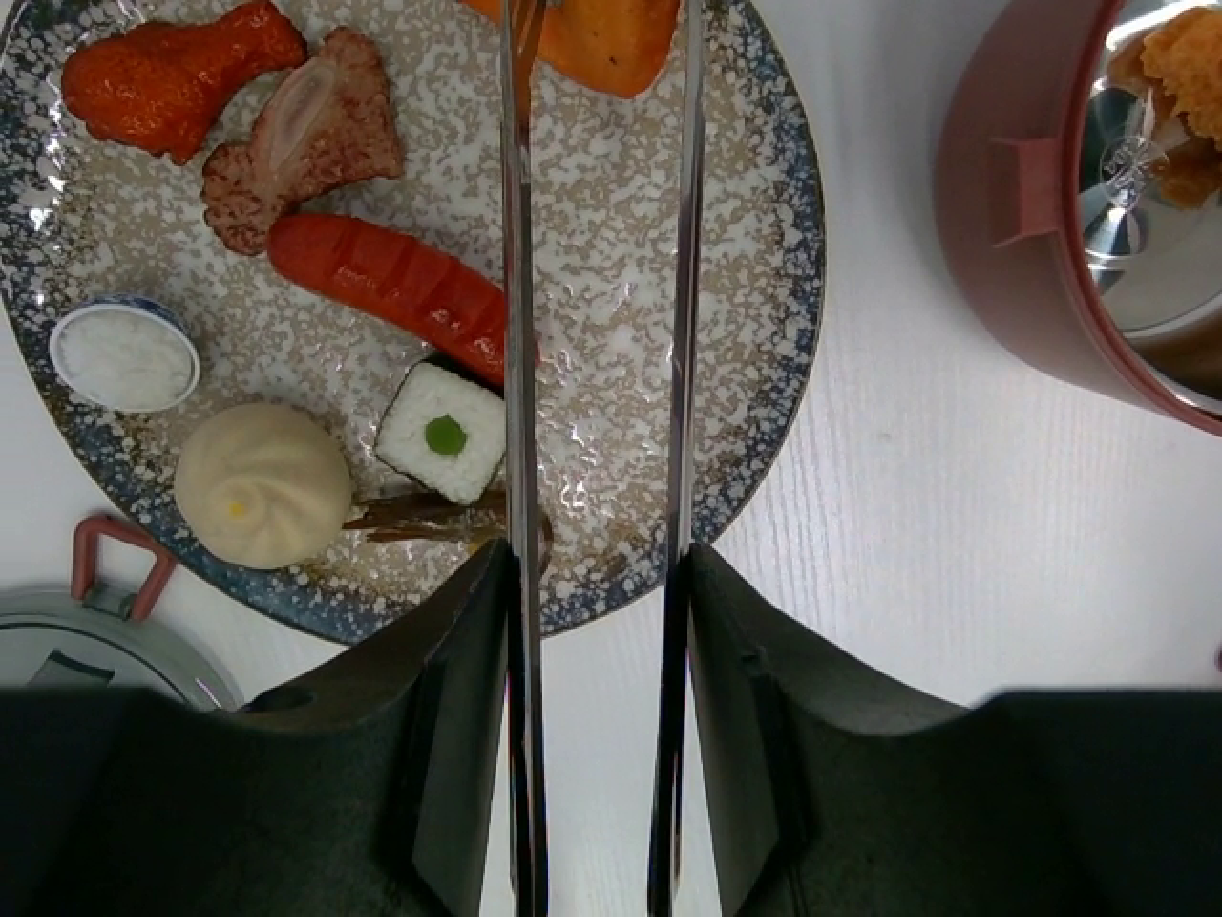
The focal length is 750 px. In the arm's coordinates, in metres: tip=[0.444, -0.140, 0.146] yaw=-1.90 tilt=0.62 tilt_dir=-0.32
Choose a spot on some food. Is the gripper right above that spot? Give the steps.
Food: at (260, 478)
Spot straight below the gripper: (610, 432)
Gap right in the image ≈ -0.116 m
Gap up in the image ≈ -0.011 m
Image right, in the arm's axes = (cos(yaw), sin(yaw)) = (cos(-1.90), sin(-1.90)) = (-0.323, -0.946)
Image up, in the arm's axes = (-sin(yaw), cos(yaw)) = (0.946, -0.323)
Move = gap right × image right + gap up × image up = -0.116 × (-0.323, -0.946) + (-0.011) × (0.946, -0.323) = (0.027, 0.113) m
Target = tip + move = (0.444, -0.140) + (0.027, 0.113) = (0.471, -0.027) m
Length of the move = √(0.027² + 0.113²) = 0.116 m
Lined up (within 0.02 m)? 0.116 ≥ 0.02, so no
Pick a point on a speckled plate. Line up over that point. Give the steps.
Speckled plate: at (100, 218)
Spot straight below the gripper: (610, 432)
Gap right in the image ≈ -0.177 m
Gap up in the image ≈ 0.073 m
Image right, in the arm's axes = (cos(yaw), sin(yaw)) = (cos(-1.90), sin(-1.90)) = (-0.323, -0.946)
Image up, in the arm's axes = (-sin(yaw), cos(yaw)) = (0.946, -0.323)
Move = gap right × image right + gap up × image up = -0.177 × (-0.323, -0.946) + 0.073 × (0.946, -0.323) = (0.126, 0.144) m
Target = tip + move = (0.444, -0.140) + (0.126, 0.144) = (0.570, 0.004) m
Length of the move = √(0.126² + 0.144²) = 0.191 m
Lined up to begin with (within 0.02 m)? 0.191 ≥ 0.02, so no
